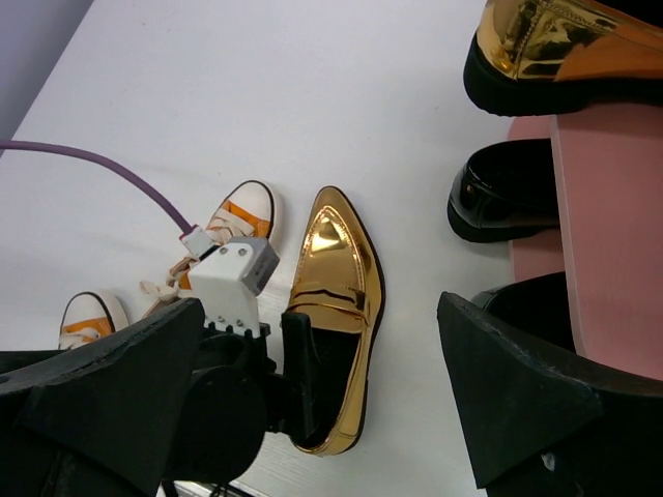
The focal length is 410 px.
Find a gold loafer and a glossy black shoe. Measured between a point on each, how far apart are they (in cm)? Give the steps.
Gold loafer: at (339, 280), depth ~ 42.5 cm
Glossy black shoe: at (502, 199), depth ~ 36.6 cm
Offset across the image ~ 16.5 cm
Depth offset = 42.5 - 36.6 = 5.9 cm
Straight-line distance = sqrt(offset across the image**2 + depth offset**2) = sqrt(16.5**2 + 5.9**2) = 17.5 cm
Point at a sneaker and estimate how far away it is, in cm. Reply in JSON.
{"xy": [95, 315], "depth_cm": 48.7}
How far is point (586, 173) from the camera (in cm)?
28.1
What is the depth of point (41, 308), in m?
0.552
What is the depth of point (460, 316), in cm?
12.4
